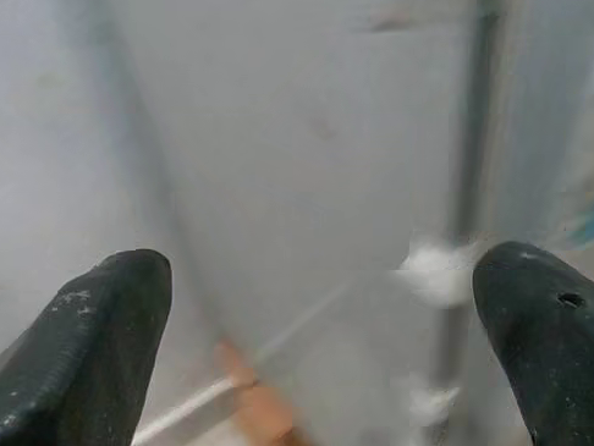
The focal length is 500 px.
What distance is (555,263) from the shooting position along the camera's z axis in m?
0.087

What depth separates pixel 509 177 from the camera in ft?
0.693

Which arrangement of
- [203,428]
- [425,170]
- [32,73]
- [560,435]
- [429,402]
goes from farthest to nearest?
[203,428]
[32,73]
[429,402]
[425,170]
[560,435]

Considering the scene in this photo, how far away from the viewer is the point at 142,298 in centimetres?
8.4

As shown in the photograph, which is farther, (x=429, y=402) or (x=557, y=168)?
(x=429, y=402)

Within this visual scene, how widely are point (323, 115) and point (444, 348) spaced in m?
0.162

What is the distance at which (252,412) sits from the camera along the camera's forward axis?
2.605ft

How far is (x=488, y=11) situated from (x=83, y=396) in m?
0.186

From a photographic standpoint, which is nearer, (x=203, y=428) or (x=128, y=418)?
(x=128, y=418)

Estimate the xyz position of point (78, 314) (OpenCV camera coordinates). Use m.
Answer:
(-0.030, 0.013, 0.067)

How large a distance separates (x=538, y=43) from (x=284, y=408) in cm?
65.6

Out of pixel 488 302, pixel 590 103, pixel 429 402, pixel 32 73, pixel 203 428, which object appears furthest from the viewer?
pixel 203 428

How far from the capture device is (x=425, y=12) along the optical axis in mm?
205

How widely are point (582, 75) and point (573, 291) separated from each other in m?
0.127

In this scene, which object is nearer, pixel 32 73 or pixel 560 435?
pixel 560 435

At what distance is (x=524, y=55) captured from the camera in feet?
0.598

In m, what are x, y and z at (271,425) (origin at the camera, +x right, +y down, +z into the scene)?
(-0.038, 0.306, 0.731)

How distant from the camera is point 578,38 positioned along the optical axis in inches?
6.61

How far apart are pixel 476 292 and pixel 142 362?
0.224 ft

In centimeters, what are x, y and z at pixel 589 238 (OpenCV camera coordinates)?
(13.0, 0.7, 21.9)

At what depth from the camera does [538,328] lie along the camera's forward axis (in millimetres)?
78

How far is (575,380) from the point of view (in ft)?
0.226

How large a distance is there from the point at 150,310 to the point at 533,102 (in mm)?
164
